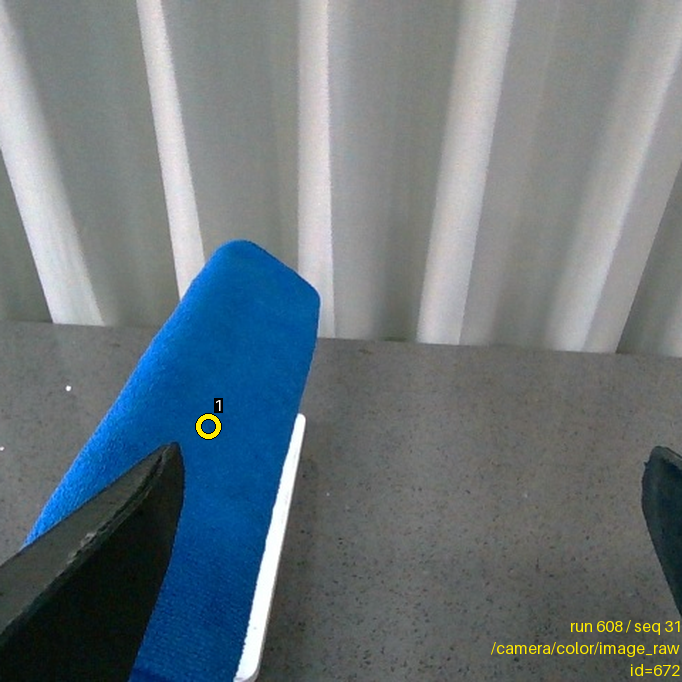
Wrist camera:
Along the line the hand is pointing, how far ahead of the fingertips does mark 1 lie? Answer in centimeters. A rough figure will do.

17 cm.

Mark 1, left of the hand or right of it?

Left.

